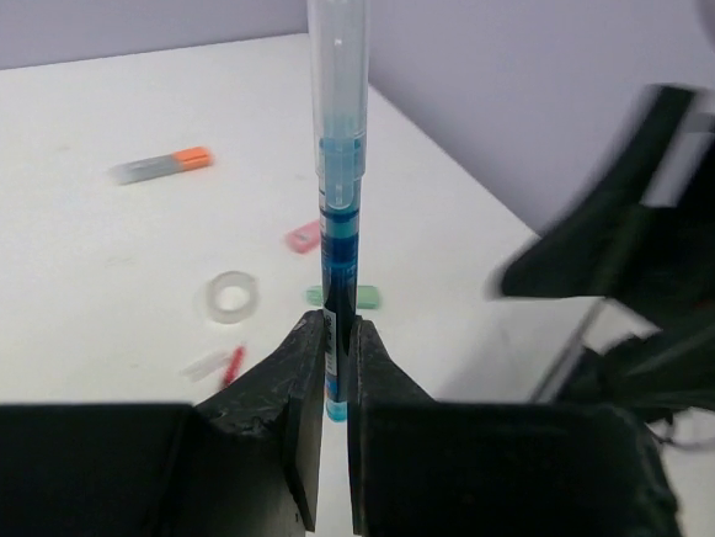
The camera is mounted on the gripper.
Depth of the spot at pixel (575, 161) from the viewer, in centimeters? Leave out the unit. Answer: 73.1
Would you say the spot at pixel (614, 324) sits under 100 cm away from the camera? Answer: yes
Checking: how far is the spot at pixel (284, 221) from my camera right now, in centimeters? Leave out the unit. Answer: 58.7
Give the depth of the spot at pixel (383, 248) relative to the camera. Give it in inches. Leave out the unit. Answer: 24.4
